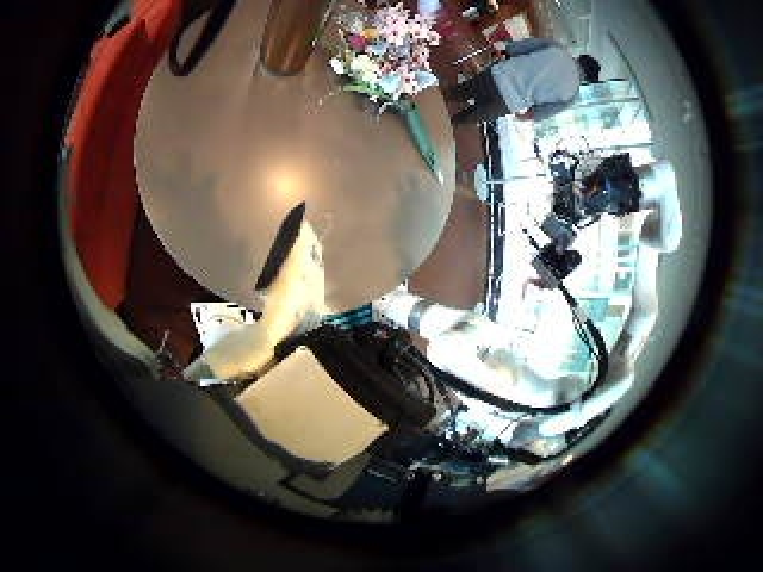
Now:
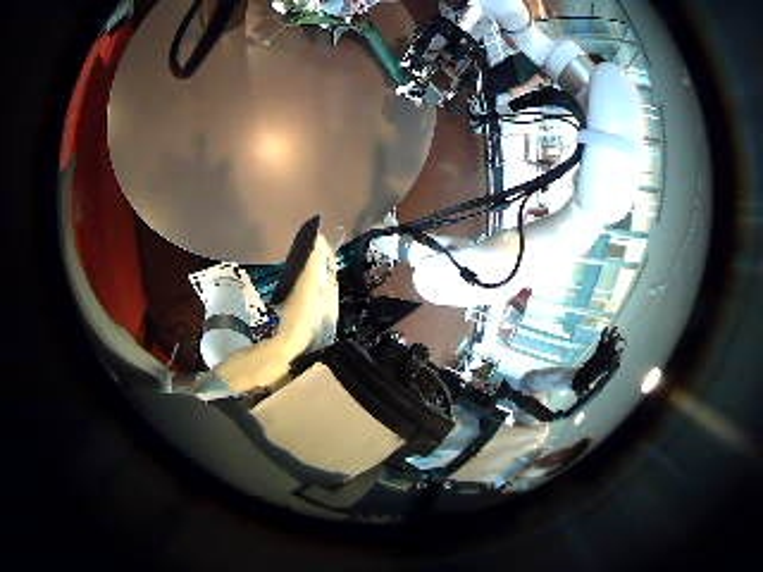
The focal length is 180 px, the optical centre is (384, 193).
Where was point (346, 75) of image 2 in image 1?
[384, 149]
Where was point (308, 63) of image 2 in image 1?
[354, 131]
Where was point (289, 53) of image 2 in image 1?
[338, 118]
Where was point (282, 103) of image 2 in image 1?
[325, 166]
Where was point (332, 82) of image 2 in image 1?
[371, 154]
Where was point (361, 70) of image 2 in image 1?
[396, 146]
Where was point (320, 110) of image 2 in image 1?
[357, 179]
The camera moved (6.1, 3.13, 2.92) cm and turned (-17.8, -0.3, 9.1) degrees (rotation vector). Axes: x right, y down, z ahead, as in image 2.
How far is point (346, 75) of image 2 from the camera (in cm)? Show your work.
In image 1: (384, 149)
Lens distortion: too large to triangulate
Depth ≈ 36.8 cm
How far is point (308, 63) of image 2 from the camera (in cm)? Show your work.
In image 1: (354, 131)
Lens distortion: too large to triangulate
Depth ≈ 30.9 cm
